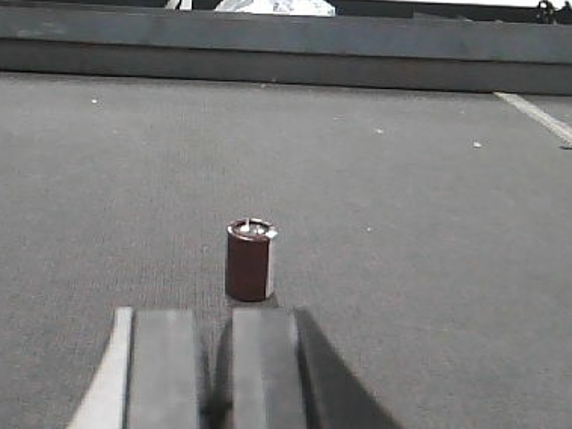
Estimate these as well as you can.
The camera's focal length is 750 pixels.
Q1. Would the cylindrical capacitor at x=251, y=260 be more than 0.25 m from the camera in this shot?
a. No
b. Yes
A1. b.

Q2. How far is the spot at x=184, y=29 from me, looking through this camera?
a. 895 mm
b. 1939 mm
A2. a.

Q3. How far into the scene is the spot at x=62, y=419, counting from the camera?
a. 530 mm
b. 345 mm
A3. b.

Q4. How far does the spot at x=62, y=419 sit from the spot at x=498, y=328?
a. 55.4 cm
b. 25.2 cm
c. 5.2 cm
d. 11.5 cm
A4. b.

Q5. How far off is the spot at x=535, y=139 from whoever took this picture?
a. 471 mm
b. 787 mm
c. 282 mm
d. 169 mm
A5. b.

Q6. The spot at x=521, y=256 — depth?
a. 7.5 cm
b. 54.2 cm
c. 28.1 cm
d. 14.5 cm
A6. b.

